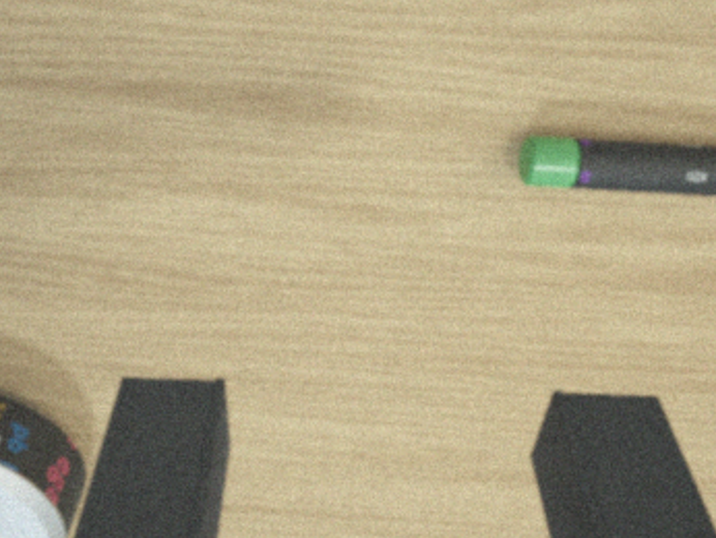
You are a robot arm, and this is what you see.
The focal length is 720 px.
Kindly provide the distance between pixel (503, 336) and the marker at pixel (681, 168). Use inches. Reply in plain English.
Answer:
Best guess: 3 inches.
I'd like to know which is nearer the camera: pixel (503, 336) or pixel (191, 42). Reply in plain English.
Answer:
Pixel (191, 42) is closer.
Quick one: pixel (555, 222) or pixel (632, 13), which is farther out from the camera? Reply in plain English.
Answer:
The more distant is pixel (555, 222).
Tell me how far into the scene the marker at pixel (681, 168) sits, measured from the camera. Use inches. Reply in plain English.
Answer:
The camera is 7 inches from the marker at pixel (681, 168).
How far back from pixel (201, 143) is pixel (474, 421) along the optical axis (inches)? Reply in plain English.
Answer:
3 inches, approximately.
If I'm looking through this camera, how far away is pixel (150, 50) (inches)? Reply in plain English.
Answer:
Roughly 7 inches.
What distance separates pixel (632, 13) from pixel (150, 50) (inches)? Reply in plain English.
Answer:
About 5 inches apart.
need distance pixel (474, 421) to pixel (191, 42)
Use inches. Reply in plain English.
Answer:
My estimate is 7 inches.
